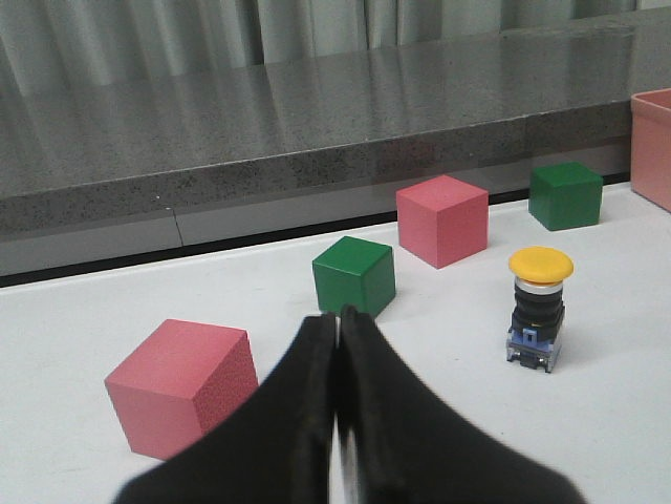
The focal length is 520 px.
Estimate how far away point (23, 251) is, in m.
0.519
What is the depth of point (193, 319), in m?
0.440
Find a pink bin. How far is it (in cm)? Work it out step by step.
Position in the image: (651, 107)
Edge pixels: (651, 91), (651, 200)
Apparent span = 200 - 91 = 109 px
Real span ≈ 10.7 cm
Depth = focal length * real span / apparent span = 520 * 10.7 / 109 = 51.0 cm
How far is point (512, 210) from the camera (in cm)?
54.4
